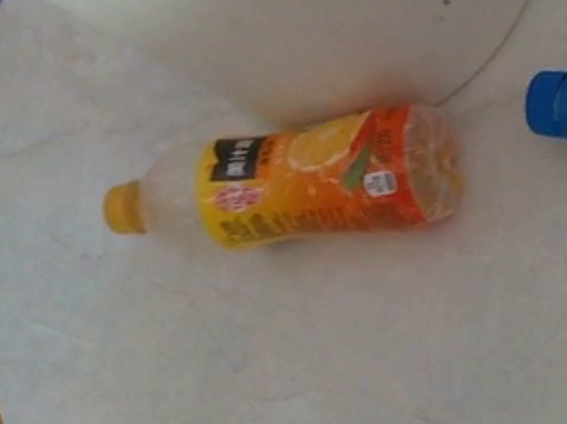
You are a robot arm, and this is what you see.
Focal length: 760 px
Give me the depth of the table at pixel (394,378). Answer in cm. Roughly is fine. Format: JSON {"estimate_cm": 37}
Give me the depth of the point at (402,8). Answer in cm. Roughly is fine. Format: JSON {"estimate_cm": 33}
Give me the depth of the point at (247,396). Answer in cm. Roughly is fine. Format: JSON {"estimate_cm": 41}
